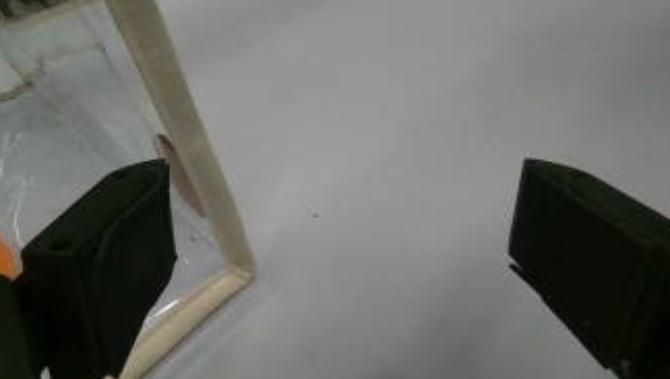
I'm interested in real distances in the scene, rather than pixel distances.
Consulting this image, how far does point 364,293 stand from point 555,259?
8.5cm

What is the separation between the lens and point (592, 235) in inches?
3.11

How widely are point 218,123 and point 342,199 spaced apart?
0.305 feet

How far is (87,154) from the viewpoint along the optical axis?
234 mm

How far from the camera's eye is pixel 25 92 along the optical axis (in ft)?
0.945

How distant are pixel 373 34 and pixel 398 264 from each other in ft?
0.619

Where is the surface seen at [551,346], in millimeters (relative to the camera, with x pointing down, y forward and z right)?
(50, 146, 68)

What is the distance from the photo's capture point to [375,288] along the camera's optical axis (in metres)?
0.165

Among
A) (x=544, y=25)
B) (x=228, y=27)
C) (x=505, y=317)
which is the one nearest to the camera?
(x=505, y=317)

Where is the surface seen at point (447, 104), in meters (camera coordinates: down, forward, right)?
(-0.045, 0.242, 0.060)

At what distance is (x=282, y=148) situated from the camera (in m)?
0.226

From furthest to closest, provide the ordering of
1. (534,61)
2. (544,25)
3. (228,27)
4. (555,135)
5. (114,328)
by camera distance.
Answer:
(228,27)
(544,25)
(534,61)
(555,135)
(114,328)

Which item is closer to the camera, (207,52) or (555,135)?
(555,135)

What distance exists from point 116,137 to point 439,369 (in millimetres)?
202

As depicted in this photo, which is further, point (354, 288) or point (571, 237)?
point (354, 288)

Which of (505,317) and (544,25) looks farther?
(544,25)

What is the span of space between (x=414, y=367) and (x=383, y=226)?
0.193ft

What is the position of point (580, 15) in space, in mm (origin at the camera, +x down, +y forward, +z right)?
(-115, 302, 162)

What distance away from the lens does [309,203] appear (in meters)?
0.197

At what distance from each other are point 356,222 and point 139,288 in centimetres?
11.6

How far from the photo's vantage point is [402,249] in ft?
0.579

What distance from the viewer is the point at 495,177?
201mm

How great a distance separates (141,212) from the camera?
0.274 feet
